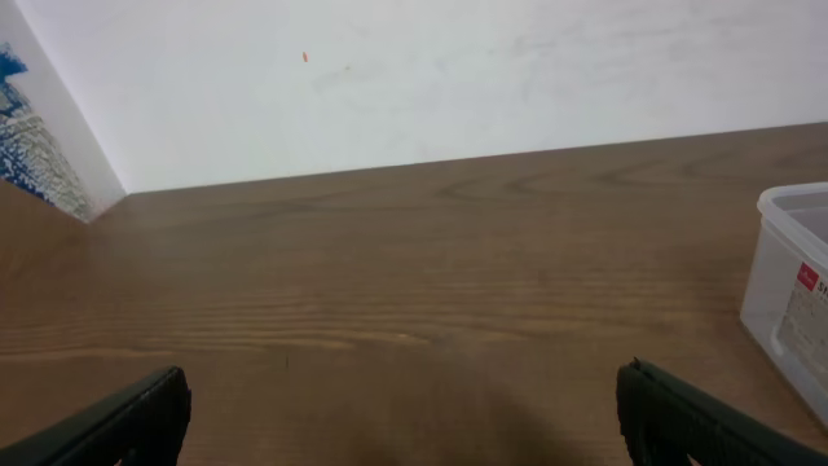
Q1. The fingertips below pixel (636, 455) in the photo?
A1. No.

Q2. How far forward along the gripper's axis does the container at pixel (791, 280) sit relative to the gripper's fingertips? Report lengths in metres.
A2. Approximately 0.129 metres.

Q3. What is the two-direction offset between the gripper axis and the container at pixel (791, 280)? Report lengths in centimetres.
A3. Shift 21.2 centimetres right and 5.4 centimetres down.

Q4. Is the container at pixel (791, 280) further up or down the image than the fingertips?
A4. In the image, the container at pixel (791, 280) appears further up.

